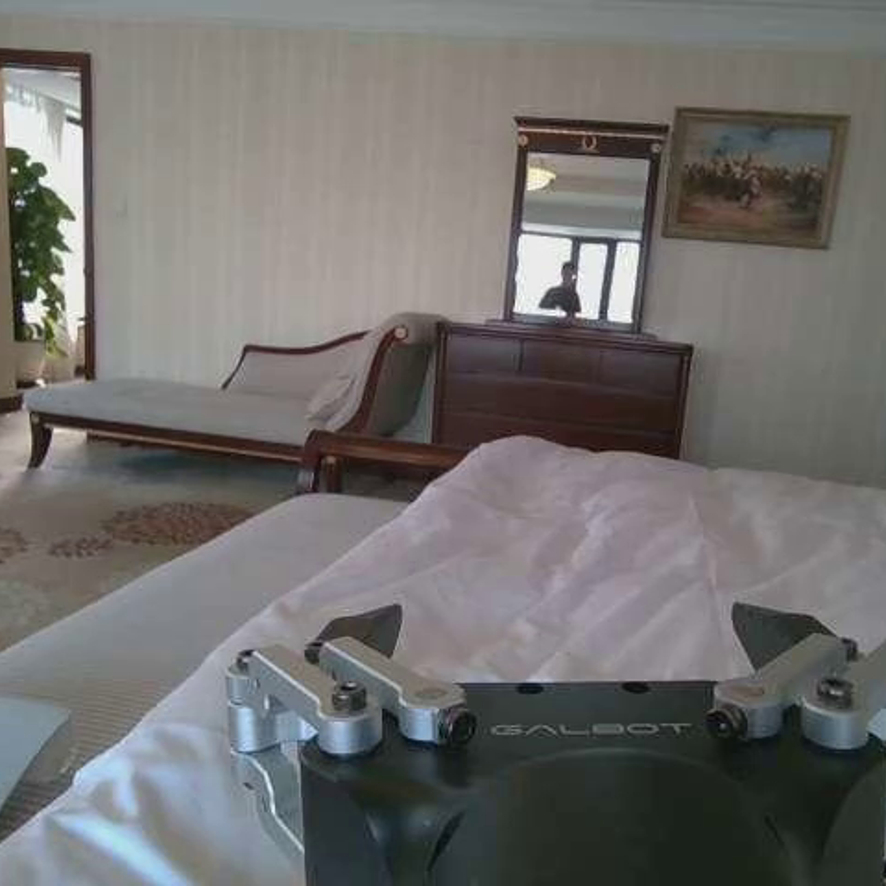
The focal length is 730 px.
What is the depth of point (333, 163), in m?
3.670
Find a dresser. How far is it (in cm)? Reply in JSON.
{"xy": [589, 388], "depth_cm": 323.7}
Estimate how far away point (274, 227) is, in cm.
376.2
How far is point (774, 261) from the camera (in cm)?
348.2
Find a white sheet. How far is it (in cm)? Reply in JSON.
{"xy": [549, 562], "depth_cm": 97.0}
